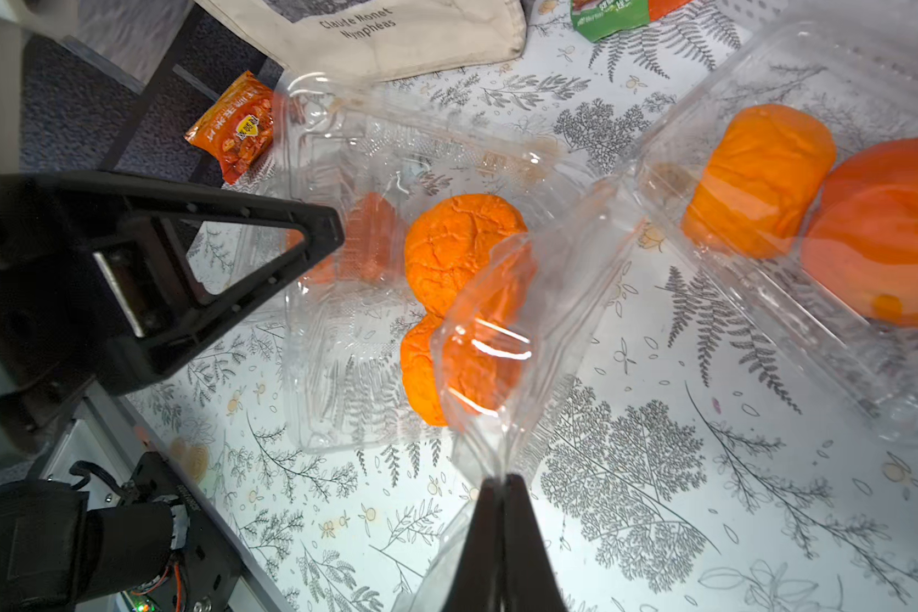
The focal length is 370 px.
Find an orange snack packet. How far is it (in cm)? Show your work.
Location: (231, 130)
Opposite edges: (212, 155), (271, 92)
Size in pixels = √((271 − 212)² + (155 − 92)²) = 86 px
Real size ≈ 10.8 cm
Depth = focal length × real size / size in pixels = 370 × 10.8 / 86 = 46.5 cm
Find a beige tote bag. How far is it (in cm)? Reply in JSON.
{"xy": [381, 18], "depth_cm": 37.6}
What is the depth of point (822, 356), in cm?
19.6
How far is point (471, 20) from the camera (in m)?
0.35
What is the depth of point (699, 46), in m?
0.28
